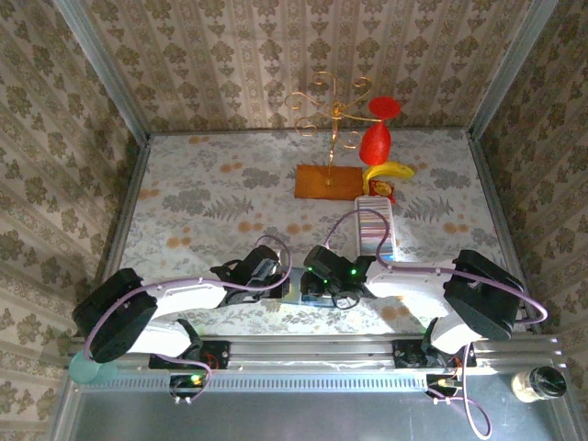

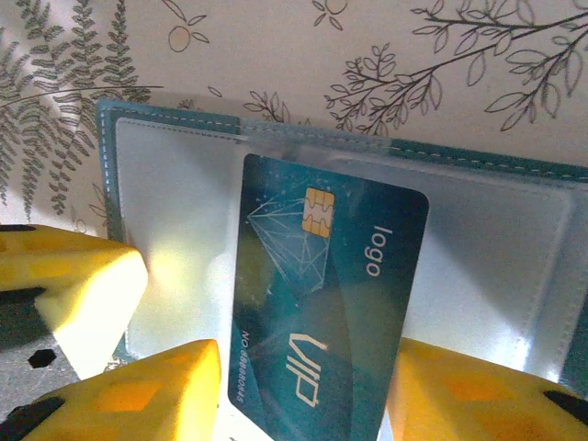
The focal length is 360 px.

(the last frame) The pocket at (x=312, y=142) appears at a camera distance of 0.10m.
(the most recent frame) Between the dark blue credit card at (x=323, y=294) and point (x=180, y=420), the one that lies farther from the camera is the dark blue credit card at (x=323, y=294).
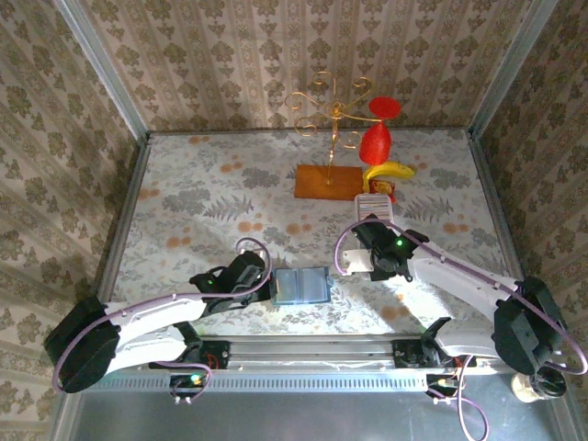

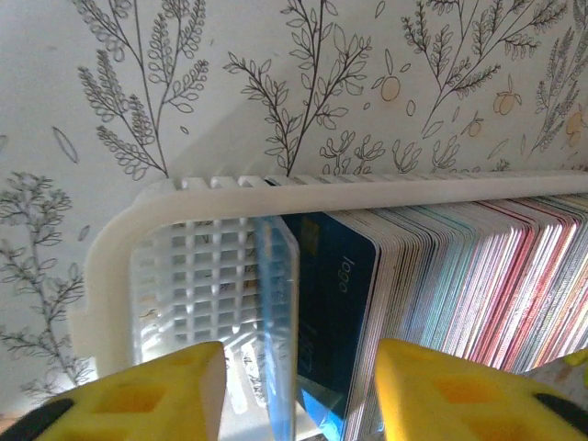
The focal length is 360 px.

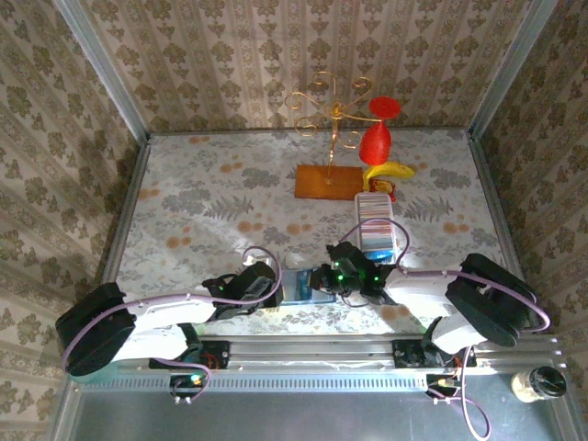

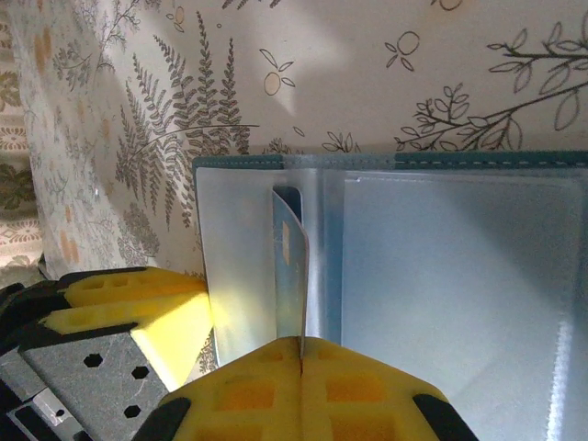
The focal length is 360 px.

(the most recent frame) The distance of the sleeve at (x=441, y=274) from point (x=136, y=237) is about 0.21m.
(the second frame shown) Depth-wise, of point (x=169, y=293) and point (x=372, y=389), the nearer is point (x=372, y=389).
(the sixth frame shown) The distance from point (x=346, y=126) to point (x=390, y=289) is 0.05m.
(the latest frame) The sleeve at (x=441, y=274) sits 0.09m from the camera.
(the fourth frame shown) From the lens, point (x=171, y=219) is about 0.08m away.
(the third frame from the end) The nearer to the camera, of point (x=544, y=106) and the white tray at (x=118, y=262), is the white tray at (x=118, y=262).
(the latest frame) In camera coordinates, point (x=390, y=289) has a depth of 0.10m.
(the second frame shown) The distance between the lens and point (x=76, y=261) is 0.11m.
